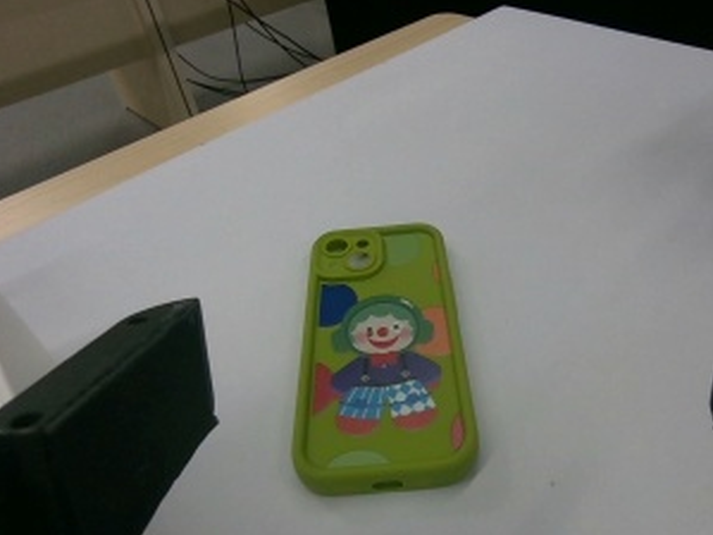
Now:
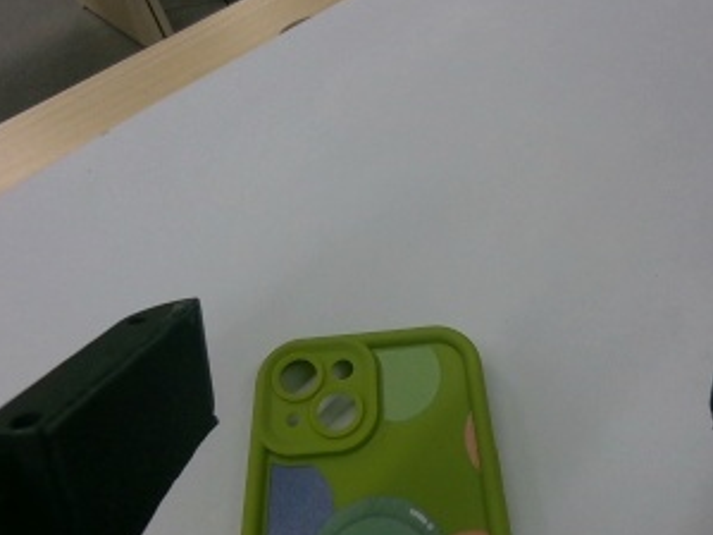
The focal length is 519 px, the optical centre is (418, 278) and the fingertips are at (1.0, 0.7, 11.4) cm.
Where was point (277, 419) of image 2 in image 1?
[324, 264]
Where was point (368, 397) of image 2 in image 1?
[377, 254]
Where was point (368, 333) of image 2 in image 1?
[378, 227]
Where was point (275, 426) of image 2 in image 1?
[323, 266]
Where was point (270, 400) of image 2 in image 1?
[320, 257]
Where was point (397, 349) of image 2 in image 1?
[395, 235]
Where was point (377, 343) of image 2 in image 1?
[383, 231]
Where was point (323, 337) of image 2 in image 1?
[350, 229]
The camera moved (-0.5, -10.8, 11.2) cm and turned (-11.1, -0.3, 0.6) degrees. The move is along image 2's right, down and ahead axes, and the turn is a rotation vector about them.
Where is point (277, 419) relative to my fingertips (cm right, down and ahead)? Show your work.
Same point in image 1: (324, 264)
Lens distortion: small
Without the rotation = (324, 264) rotated by (11.1, 0.3, -0.6) degrees = (324, 163)
Shift in y = 163 − 419 = -256 px
Pixels from centre = 163 − 278 = -115 px
Depth = (focal length × move down − pixels from centre × move ahead) ÷ shift = (519 × (-10.8) − (-115) × 11.2) ÷ (-256) = (-5605.2 − (-1288)) ÷ (-256) = -4317.2 ÷ (-256) = 16.9 cm
Right of the camera = (x − centre x) × depth ÷ focal length = (277 − 418) × 16.9 ÷ 519 = -4.6 cm
Down from the camera = (y − centre y) × depth ÷ focal length = (419 − 278) × 16.9 ÷ 519 = 4.6 cm
From the fingertips = (right, down, depth) − fingertips = (-4.6, 4.6, 16.9) − (1.0, 0.7, 11.4) = (-5.6, 3.9, 5.5) cm
Would closing now pinch that exact spot? no
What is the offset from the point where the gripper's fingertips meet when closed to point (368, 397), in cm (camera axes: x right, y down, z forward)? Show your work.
Same point in image 1: (377, 254)
Lens distortion: small
Without the rotation = (377, 254) rotated by (11.1, 0.3, -0.6) degrees = (378, 151)
Shift in y = 151 − 397 = -246 px
Pixels from centre = 151 − 278 = -127 px
Depth = (focal length × move down − pixels from centre × move ahead) ÷ shift = (519 × (-10.8) − (-127) × 11.2) ÷ (-246) = (-5605.2 − (-1422.4)) ÷ (-246) = -4182.8 ÷ (-246) = 17.0 cm
Right of the camera = (x − centre x) × depth ÷ focal length = (368 − 418) × 17.0 ÷ 519 = -1.6 cm
Down from the camera = (y − centre y) × depth ÷ focal length = (397 − 278) × 17.0 ÷ 519 = 3.9 cm
From the fingertips = (right, down, depth) − fingertips = (-1.6, 3.9, 17.0) − (1.0, 0.7, 11.4) = (-2.6, 3.2, 5.6) cm
Would closing now pinch that exact spot? no
